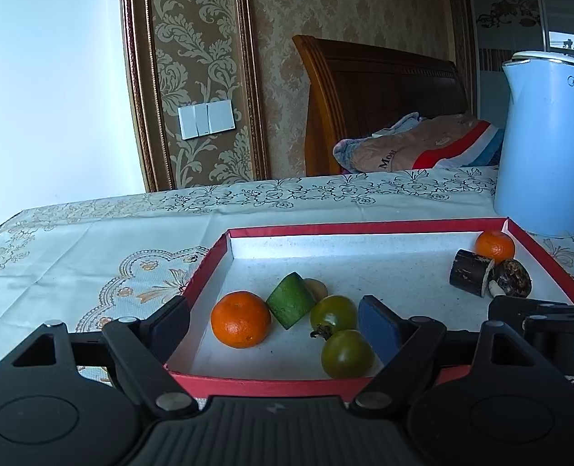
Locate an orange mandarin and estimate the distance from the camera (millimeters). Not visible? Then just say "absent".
(240, 319), 232 mm
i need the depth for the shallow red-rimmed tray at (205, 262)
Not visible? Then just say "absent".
Roughly 301 mm from the viewpoint.
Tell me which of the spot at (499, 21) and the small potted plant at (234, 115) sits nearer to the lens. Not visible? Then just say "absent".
absent
